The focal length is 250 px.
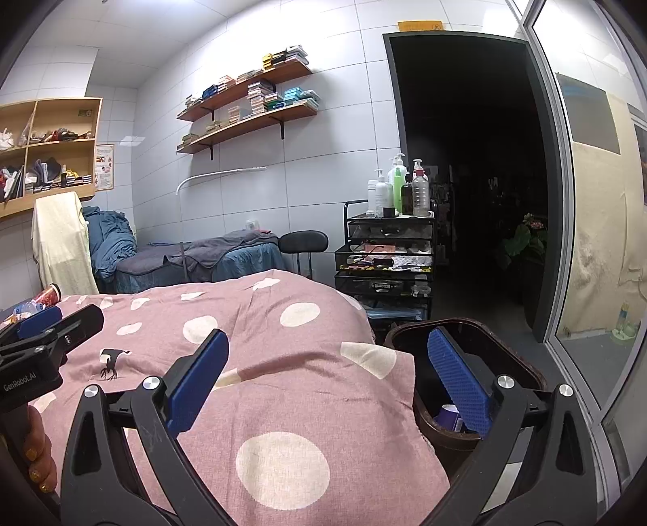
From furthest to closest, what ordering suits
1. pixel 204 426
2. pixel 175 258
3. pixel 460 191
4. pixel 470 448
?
pixel 460 191 → pixel 175 258 → pixel 470 448 → pixel 204 426

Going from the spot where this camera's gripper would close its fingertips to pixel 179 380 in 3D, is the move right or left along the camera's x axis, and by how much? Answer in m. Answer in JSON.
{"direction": "left", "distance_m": 0.053}

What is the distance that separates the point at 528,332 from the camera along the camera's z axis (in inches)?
51.96

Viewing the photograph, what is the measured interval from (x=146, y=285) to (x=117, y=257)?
65.0 centimetres

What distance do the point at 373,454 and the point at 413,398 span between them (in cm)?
11.7

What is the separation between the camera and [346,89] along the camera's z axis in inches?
48.96

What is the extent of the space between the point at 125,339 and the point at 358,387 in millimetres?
439

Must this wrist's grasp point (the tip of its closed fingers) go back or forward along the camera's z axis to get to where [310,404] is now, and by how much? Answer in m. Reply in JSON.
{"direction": "forward", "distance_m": 0.072}

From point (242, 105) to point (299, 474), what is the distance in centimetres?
199.1

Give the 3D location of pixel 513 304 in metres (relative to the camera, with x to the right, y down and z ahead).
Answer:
(1.692, 0.389, 1.788)

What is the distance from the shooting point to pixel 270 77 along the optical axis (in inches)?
50.57

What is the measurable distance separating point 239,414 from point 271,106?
5.196 ft

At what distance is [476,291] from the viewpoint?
7.192ft

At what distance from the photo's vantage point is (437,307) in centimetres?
200.2

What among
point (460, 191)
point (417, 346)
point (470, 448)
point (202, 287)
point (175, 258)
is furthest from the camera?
point (460, 191)

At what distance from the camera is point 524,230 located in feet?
5.34

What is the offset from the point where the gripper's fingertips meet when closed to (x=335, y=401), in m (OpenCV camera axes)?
(0.005, 0.093, 0.075)

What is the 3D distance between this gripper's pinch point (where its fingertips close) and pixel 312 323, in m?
0.26

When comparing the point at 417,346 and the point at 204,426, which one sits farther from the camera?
the point at 417,346

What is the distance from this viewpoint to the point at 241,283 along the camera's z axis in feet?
1.90

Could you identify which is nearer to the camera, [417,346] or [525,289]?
[417,346]

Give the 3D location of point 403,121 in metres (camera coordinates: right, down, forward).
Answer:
(0.418, -0.773, 1.182)

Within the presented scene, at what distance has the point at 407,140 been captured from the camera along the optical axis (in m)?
1.22

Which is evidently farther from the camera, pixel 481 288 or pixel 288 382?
pixel 481 288

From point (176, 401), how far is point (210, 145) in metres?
2.09

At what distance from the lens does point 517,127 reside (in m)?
1.77

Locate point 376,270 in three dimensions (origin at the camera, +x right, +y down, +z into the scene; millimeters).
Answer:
(154, 29, 790)
